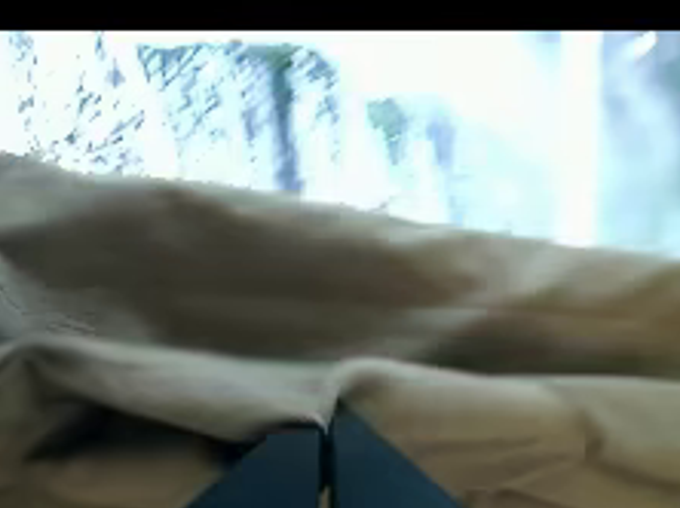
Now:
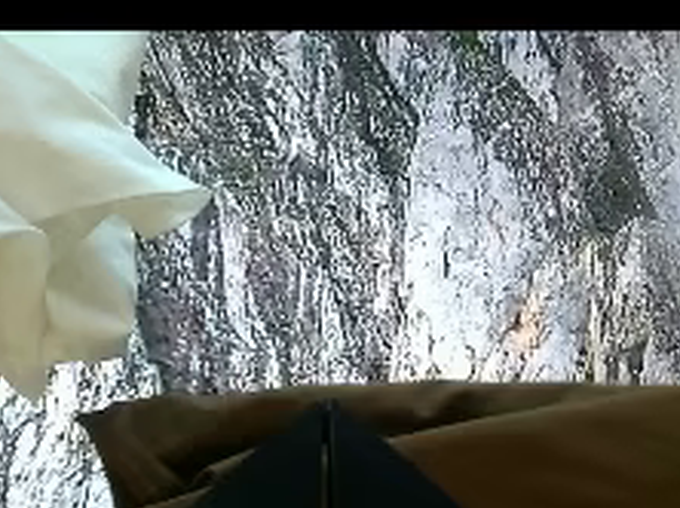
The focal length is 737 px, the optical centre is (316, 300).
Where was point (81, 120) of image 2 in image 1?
out of view
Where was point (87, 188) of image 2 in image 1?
out of view
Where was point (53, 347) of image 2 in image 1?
out of view
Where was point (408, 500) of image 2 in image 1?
on the gripper
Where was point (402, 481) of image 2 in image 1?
on the gripper
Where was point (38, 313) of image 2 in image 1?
out of view
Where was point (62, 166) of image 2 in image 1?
out of view
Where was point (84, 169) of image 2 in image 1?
out of view
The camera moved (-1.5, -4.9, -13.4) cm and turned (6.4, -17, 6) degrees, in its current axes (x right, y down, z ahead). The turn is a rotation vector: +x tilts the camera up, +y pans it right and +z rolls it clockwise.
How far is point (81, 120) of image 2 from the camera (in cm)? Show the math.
Same point in image 1: out of view, so can't triangulate
Estimated depth ≈ 33.4 cm
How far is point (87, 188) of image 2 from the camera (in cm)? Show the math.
Same point in image 1: out of view, so can't triangulate
Estimated depth ≈ 32.6 cm
